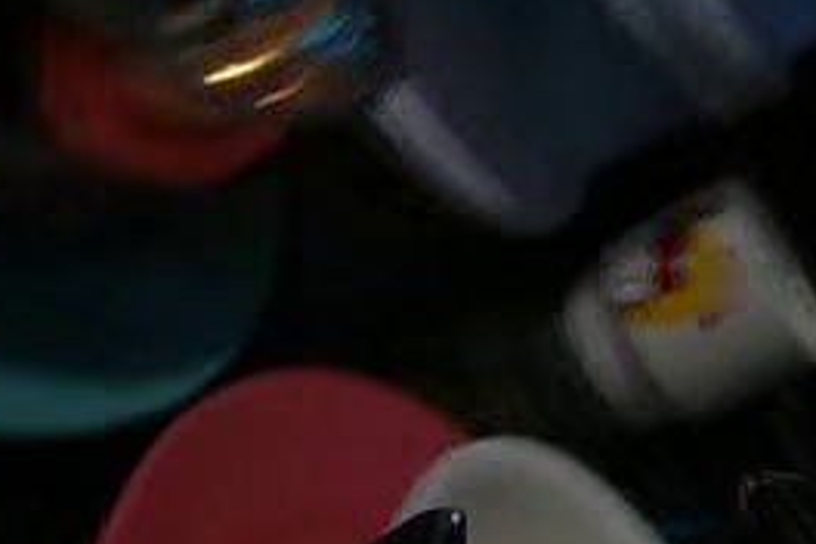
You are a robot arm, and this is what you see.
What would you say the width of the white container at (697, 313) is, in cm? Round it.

I'd say 9 cm.

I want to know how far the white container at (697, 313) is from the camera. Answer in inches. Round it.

That's 18 in.

